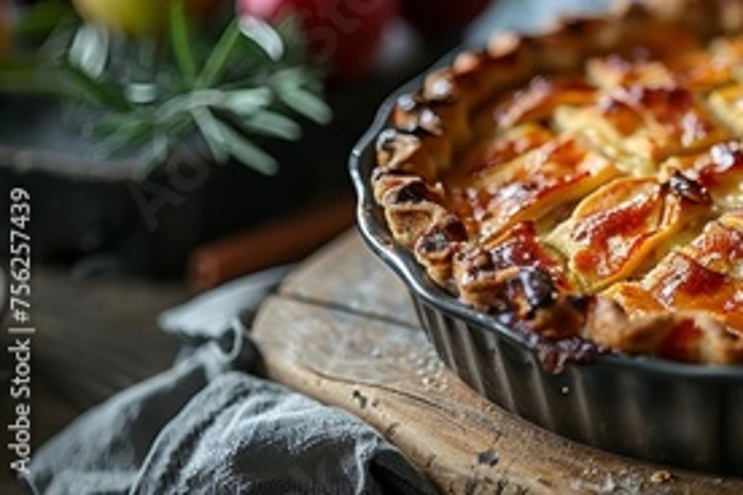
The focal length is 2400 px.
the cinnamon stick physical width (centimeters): 1.6
